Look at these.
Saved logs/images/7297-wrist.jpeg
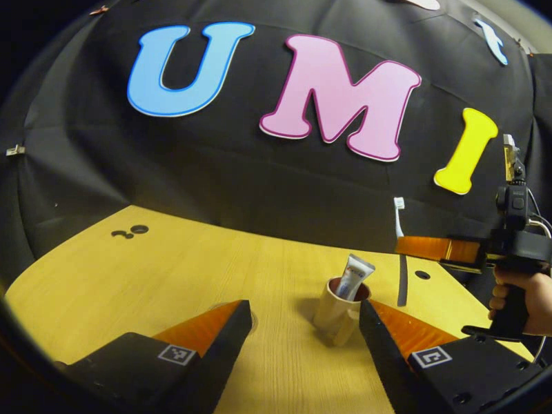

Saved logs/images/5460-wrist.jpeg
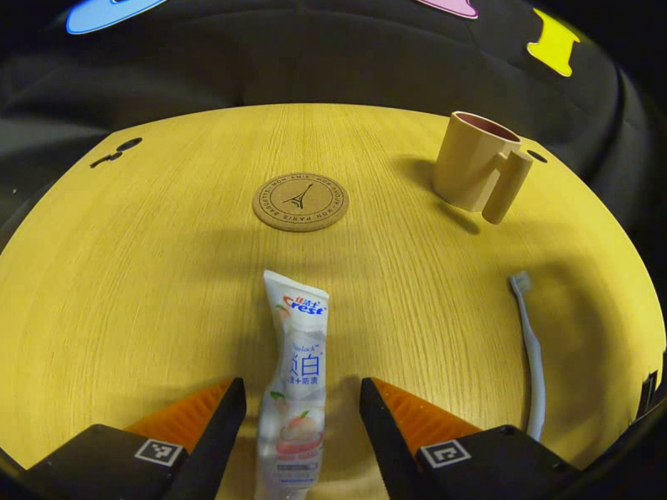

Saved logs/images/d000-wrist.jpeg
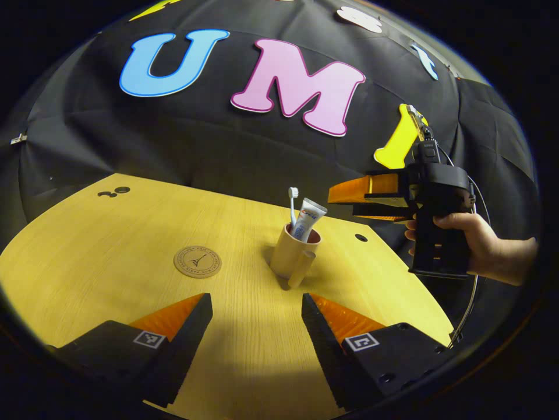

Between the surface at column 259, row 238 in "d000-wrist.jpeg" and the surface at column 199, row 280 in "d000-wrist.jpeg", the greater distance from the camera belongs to the surface at column 259, row 238 in "d000-wrist.jpeg".
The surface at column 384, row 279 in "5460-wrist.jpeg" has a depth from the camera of 8 inches.
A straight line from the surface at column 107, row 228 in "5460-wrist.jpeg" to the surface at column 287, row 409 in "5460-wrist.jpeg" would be 10 inches long.
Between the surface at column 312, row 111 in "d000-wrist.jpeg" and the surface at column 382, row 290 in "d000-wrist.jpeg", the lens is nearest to the surface at column 382, row 290 in "d000-wrist.jpeg".
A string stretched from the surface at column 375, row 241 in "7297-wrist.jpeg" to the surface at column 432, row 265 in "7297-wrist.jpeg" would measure 10 inches.
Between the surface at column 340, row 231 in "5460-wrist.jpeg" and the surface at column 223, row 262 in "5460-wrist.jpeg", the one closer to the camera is the surface at column 223, row 262 in "5460-wrist.jpeg".
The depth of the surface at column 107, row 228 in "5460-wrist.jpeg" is 8 inches.
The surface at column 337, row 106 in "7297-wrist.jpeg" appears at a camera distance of 17 inches.
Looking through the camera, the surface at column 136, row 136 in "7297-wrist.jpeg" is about 20 inches away.
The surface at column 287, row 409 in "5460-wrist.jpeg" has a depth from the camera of 4 inches.
